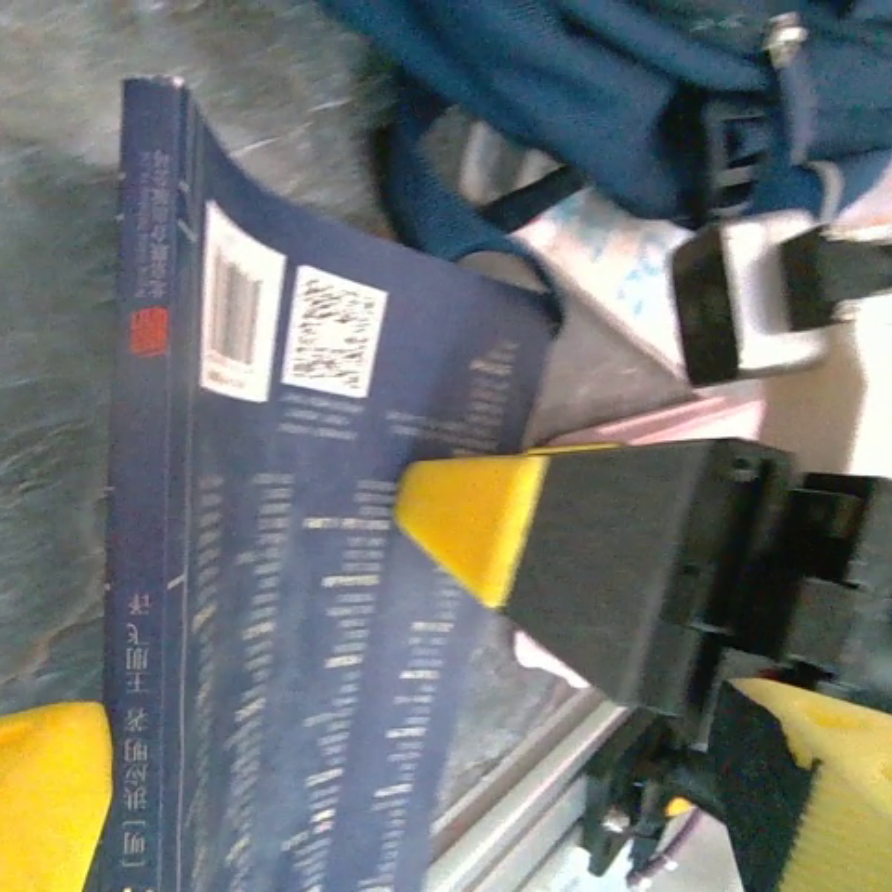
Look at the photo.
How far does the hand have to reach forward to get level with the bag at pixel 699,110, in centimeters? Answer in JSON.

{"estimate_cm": 13.5}

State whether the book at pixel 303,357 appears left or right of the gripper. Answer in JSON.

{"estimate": "left"}

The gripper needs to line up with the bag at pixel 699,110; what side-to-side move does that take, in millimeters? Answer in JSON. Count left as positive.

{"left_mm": -73}

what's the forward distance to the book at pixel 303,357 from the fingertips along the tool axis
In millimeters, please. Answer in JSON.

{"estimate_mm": 77}

